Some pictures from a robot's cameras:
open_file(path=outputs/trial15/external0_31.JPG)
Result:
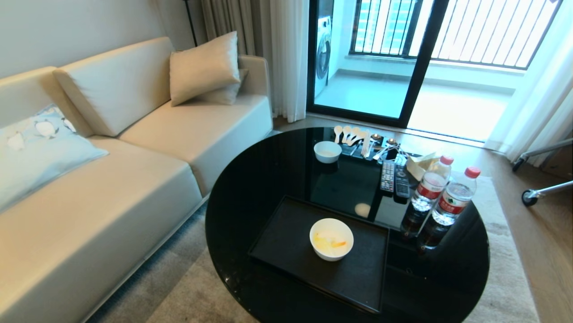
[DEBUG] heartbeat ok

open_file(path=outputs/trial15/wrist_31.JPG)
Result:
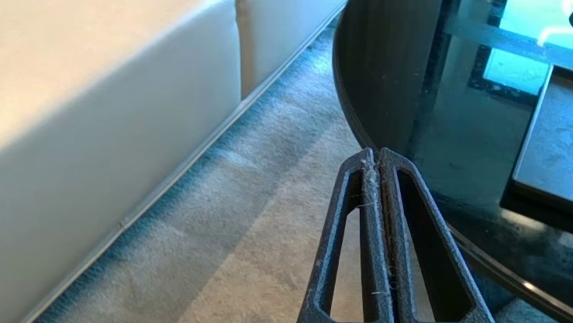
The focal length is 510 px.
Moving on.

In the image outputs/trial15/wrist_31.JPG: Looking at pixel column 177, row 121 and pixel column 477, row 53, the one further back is pixel column 177, row 121.
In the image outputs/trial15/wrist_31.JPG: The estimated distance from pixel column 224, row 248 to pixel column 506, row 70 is 24.2 inches.
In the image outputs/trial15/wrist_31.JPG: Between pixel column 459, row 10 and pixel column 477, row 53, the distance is 4.8 inches.
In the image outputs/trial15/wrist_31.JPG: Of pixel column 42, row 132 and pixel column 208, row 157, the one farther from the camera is pixel column 208, row 157.
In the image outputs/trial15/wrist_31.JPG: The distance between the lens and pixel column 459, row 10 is 31.2 inches.
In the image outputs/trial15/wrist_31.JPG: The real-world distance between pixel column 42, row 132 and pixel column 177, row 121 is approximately 11.6 inches.
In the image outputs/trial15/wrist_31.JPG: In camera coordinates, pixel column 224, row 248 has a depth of 39.9 inches.
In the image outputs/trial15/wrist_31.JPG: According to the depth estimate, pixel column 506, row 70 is 26.6 inches from the camera.
